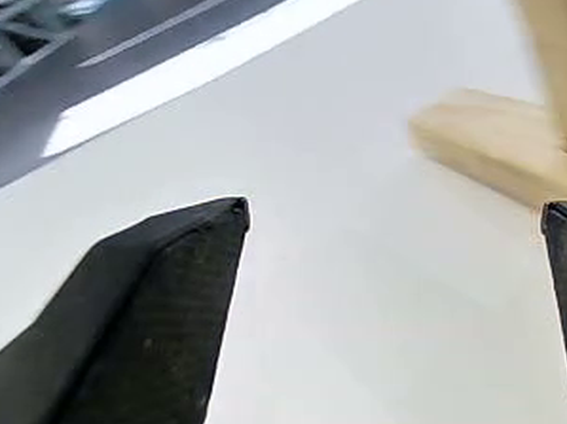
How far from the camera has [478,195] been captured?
238 mm

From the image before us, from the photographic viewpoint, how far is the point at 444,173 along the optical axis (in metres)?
0.265

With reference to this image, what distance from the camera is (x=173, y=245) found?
8.0 cm

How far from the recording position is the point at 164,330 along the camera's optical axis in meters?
0.077

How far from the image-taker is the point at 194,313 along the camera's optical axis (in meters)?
0.086

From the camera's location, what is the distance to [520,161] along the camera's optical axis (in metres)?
0.212

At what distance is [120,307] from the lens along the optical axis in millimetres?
69

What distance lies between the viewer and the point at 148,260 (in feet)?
0.246

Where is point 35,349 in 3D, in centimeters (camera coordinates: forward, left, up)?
(6.6, 2.4, -1.4)

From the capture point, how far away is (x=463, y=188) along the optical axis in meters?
0.247
